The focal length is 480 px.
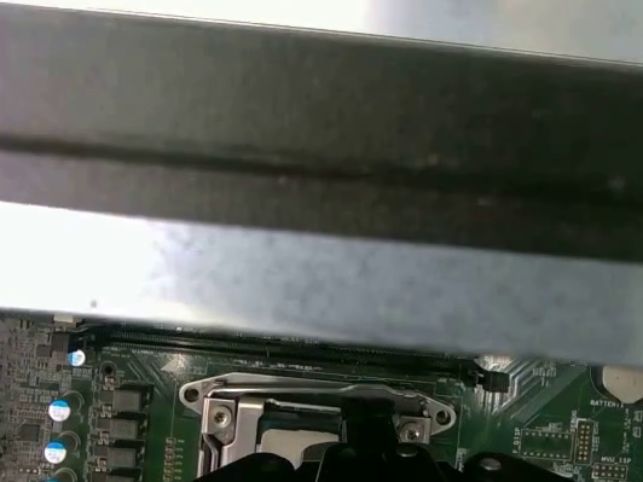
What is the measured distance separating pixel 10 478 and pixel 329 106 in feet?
0.70

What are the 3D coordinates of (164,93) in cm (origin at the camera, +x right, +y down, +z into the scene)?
(-0.9, -0.9, 2.9)

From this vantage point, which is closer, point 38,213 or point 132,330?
point 38,213

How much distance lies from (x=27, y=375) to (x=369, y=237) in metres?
0.19

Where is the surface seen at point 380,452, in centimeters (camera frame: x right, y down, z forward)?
(1.3, 4.7, 10.7)

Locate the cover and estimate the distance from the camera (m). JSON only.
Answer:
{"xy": [247, 422], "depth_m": 0.173}

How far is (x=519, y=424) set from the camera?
178mm

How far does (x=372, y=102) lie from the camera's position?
0.095ft

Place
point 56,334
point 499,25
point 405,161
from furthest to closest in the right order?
point 499,25
point 56,334
point 405,161

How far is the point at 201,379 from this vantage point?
17.9 cm

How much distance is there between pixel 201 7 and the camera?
205 millimetres

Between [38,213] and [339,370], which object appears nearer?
[38,213]

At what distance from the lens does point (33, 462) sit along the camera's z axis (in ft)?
0.59

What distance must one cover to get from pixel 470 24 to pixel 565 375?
0.493ft

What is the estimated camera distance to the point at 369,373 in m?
0.18

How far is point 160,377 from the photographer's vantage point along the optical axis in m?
0.18

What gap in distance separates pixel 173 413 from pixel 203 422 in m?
0.01

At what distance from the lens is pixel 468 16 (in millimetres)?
205
